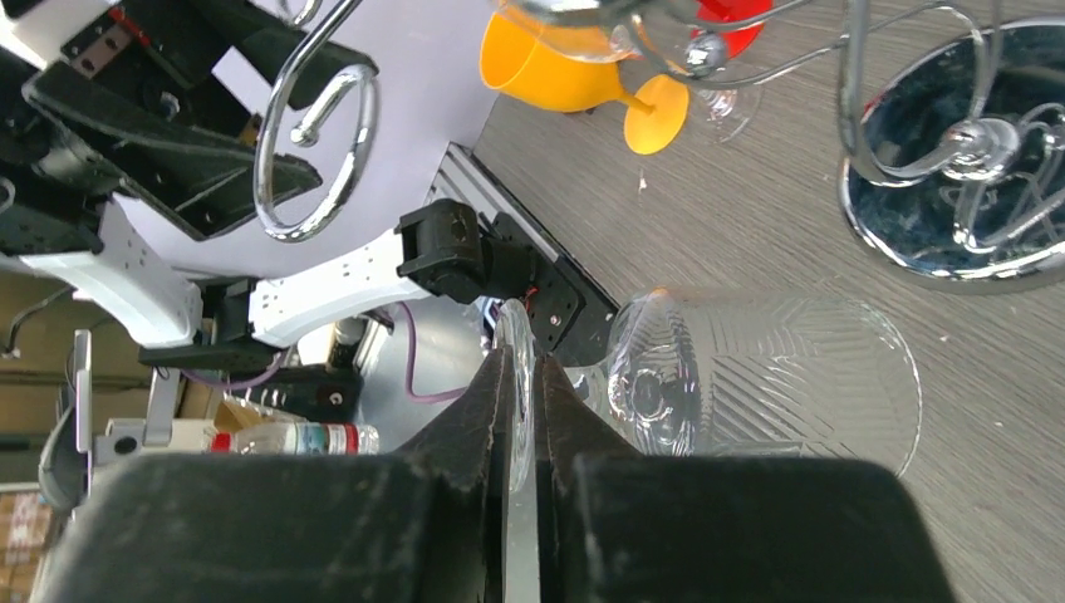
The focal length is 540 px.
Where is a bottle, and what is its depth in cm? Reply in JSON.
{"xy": [271, 439], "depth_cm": 77.4}
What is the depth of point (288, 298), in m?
0.547
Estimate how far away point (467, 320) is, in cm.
70.2
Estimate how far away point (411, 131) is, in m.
0.780
